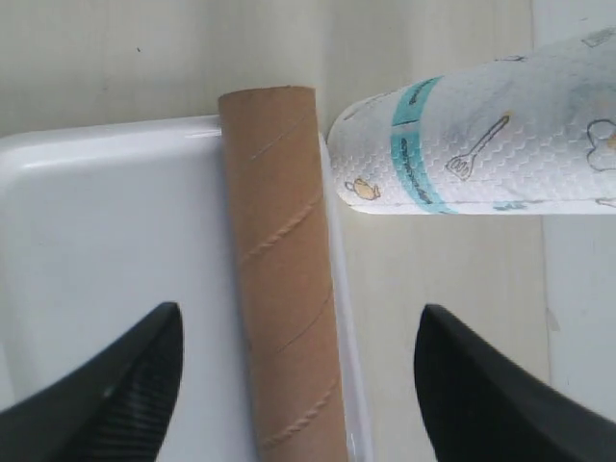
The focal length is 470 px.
Input: Is the brown tube at 270,132 right of the claw? (yes/no)
Output: No
Input: When the paper towel roll at 510,135 is moved to the brown tube at 270,132, does it go right or left in the photo?
Output: Left
Input: Moving 6.6 centimetres along the pointing direction, do the gripper's fingertips overshoot the paper towel roll at 510,135? (yes/no)
Output: No
